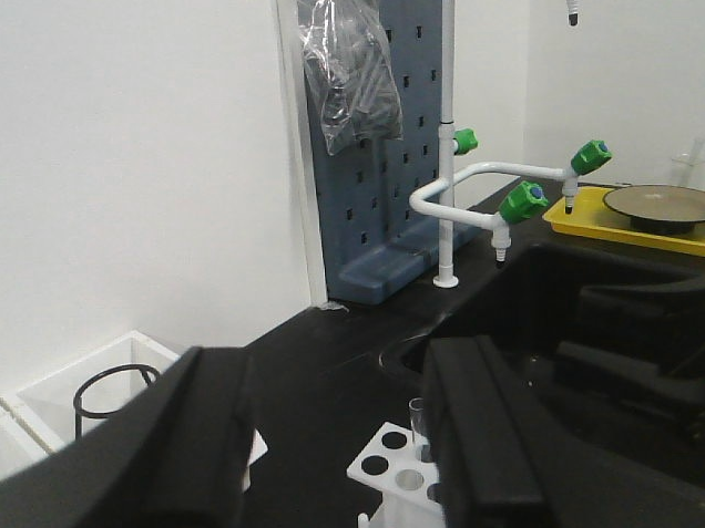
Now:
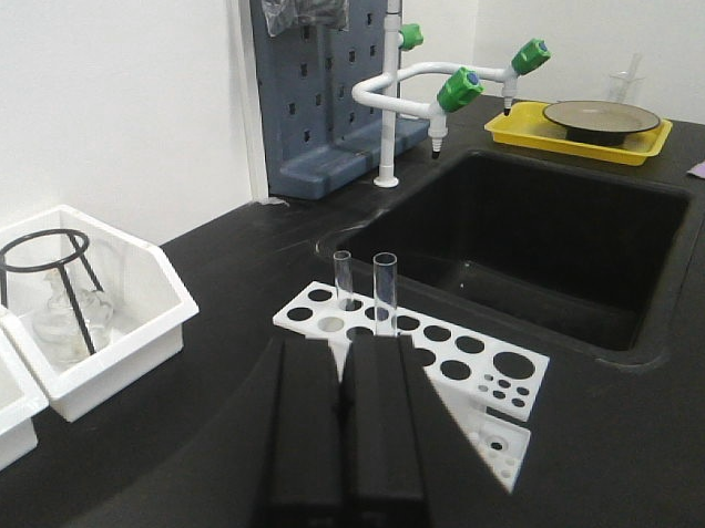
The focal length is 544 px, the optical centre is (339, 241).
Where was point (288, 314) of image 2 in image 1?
[363, 466]
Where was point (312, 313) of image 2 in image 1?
[387, 465]
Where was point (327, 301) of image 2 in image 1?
[403, 449]
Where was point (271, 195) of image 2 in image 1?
[330, 299]
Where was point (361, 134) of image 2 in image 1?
[417, 230]
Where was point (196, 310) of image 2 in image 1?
[265, 449]
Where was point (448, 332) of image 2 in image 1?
hidden
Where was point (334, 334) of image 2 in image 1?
[414, 494]
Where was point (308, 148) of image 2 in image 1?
[365, 250]
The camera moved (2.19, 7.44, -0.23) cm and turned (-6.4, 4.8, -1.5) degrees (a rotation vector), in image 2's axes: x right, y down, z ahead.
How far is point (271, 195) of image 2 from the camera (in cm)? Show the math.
In image 1: (330, 299)
Lens distortion: small
With the camera's turn undone = (330, 299) rotated by (6.4, -4.8, 1.5) degrees = (284, 237)
Parallax in y = 237 - 195 = 42 px
Pixels from centre = 237 - 241 = -4 px
Depth = (focal length * move down - pixels from centre * move ahead) / parallax = (544 * 7.44 - (-4) * (-0.23)) / 42 = (4047.36 - 0.92) / 42 = 4046.44 / 42 = 96.3 cm
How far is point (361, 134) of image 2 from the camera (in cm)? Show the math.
In image 1: (417, 230)
Lens distortion: small
With the camera's turn undone = (417, 230) rotated by (6.4, -4.8, 1.5) degrees = (372, 171)
Parallax in y = 171 - 134 = 37 px
Pixels from centre = 171 - 241 = -70 px
Depth = (focal length * move down - pixels from centre * move ahead) / parallax = (544 * 7.44 - (-70) * (-0.23)) / 37 = (4047.36 - 16.1) / 37 = 4031.26 / 37 = 109.0 cm
